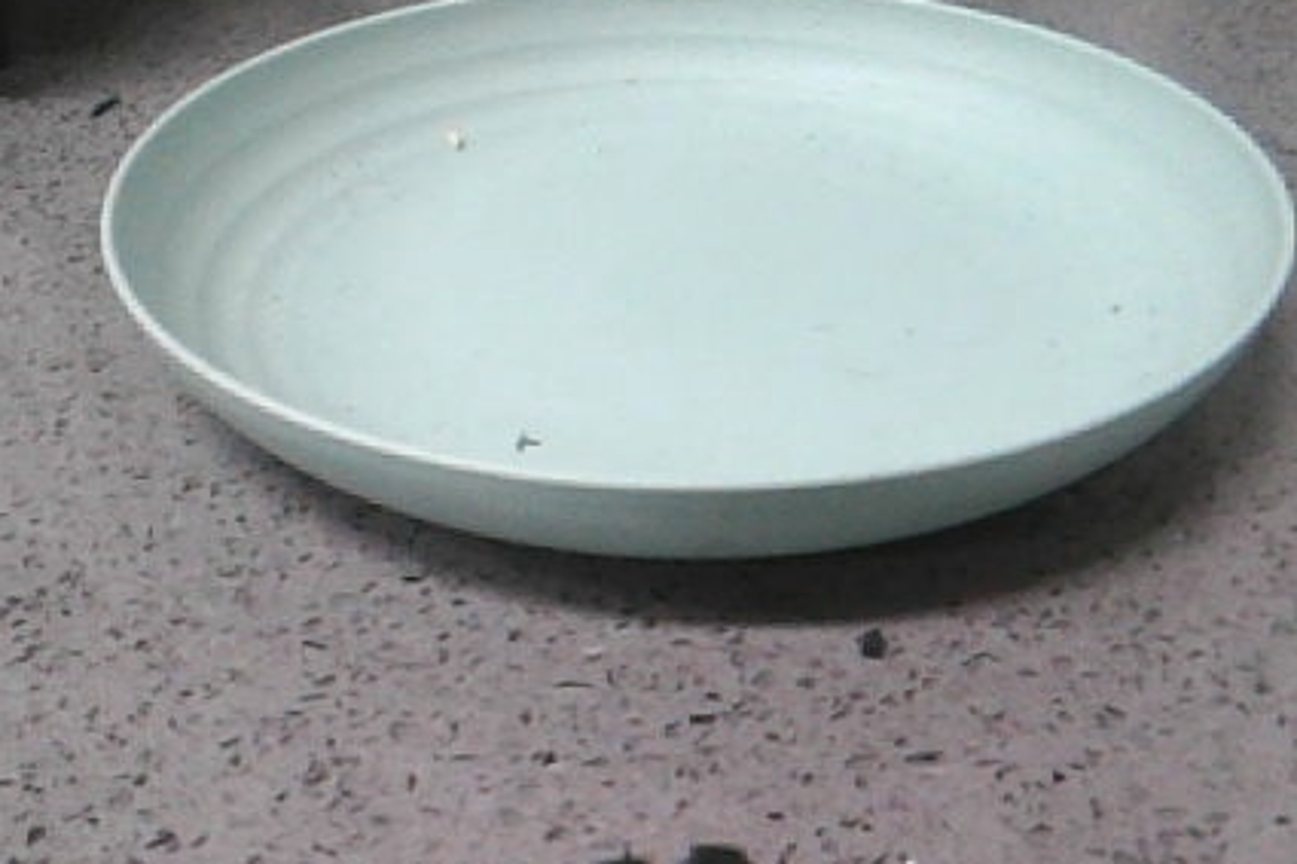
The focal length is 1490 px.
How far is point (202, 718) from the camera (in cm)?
19.2
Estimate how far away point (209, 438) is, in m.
0.242
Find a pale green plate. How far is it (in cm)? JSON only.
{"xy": [636, 270], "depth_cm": 28.1}
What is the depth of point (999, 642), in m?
0.204
